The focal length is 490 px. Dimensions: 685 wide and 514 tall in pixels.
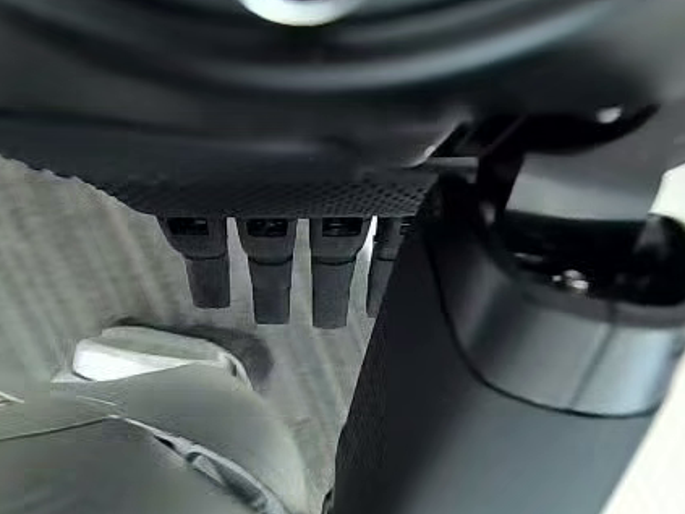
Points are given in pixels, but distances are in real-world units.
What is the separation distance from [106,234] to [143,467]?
20.66 inches

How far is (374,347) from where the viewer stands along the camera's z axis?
0.210 ft

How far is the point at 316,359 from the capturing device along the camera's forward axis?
25.31 inches

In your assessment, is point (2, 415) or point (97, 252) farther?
point (97, 252)

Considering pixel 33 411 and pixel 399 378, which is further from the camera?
pixel 33 411

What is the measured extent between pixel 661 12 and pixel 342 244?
3.64 inches

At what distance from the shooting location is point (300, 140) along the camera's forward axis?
2.27 inches

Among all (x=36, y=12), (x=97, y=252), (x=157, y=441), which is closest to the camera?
(x=36, y=12)

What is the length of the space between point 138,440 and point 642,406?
8.2cm

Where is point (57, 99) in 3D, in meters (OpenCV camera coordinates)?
(-0.030, -0.016, 0.052)

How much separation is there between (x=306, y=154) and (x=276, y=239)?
72 mm

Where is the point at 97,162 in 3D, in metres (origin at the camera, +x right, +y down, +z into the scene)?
(-0.031, -0.012, 0.062)

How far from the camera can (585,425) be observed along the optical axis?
0.049m

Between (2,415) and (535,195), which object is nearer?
(535,195)

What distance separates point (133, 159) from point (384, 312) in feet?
0.120

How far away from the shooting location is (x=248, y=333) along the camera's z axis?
61.1 centimetres

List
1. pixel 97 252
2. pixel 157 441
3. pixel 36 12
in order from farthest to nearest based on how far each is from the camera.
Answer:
pixel 97 252 → pixel 157 441 → pixel 36 12

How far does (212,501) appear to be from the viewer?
8.6 cm

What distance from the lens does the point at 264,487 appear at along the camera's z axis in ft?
0.286

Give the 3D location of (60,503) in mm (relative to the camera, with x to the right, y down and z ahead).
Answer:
(-50, 43, 79)

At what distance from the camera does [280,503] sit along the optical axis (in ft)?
0.276

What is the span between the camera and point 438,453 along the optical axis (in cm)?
5.4

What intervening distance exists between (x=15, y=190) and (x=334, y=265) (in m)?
0.517
